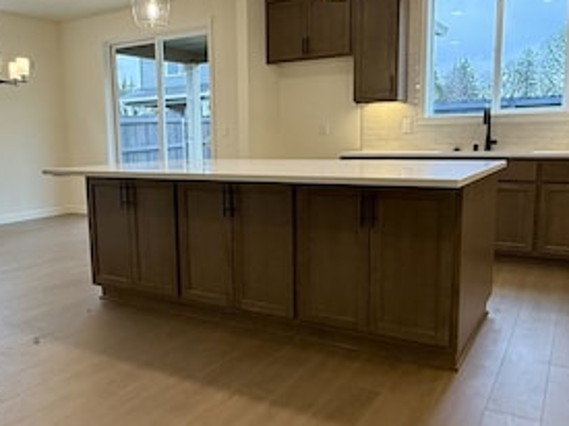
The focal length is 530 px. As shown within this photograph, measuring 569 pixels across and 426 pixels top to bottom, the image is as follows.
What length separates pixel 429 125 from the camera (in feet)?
17.5

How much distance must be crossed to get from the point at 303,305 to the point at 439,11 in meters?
3.65

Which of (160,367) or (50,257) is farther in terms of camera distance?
(50,257)

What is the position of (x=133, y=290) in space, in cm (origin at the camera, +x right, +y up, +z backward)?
(-102, -52, -348)

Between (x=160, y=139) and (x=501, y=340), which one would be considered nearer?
(x=501, y=340)

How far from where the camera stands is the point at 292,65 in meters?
5.85

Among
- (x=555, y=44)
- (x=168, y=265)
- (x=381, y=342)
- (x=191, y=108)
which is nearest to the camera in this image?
(x=381, y=342)

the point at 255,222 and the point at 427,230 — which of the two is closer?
the point at 427,230

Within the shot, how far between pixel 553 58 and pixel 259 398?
4.10 meters

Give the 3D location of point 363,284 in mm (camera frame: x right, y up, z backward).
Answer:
(377, -354, -2658)

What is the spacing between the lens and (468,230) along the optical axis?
2582 millimetres

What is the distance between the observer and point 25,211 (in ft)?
23.6

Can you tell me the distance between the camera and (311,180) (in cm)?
256

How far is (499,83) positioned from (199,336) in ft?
12.1

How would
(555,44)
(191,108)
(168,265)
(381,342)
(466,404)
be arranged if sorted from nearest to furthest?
(466,404) → (381,342) → (168,265) → (555,44) → (191,108)

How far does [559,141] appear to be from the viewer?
189 inches

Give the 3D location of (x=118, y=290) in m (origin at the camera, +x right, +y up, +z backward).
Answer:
(-1.15, -0.53, -3.57)

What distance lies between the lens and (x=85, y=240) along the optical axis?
570 cm

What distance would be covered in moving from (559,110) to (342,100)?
2.00 metres

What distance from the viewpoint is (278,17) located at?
552cm

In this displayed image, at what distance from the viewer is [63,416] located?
2082 mm

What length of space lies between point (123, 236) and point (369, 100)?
2.91 metres

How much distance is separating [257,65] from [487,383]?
13.5ft
